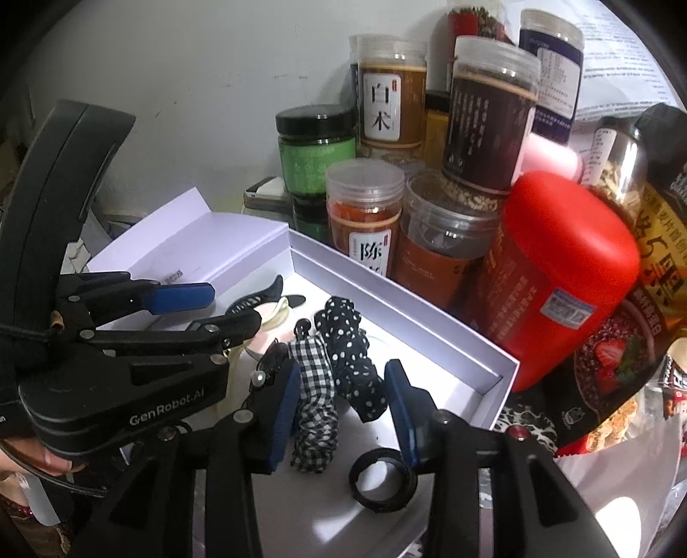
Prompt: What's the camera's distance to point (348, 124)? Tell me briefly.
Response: Depth: 18.9cm.

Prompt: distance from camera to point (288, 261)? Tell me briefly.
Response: Somewhere near 25.8cm.

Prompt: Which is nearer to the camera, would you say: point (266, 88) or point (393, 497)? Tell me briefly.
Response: It's point (393, 497).

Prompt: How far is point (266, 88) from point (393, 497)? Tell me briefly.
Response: 46.5cm

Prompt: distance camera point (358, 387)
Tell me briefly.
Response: I'd estimate 13.3cm.

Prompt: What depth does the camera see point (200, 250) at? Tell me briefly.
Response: 24.3cm.

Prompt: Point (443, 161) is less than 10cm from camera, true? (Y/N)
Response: N.

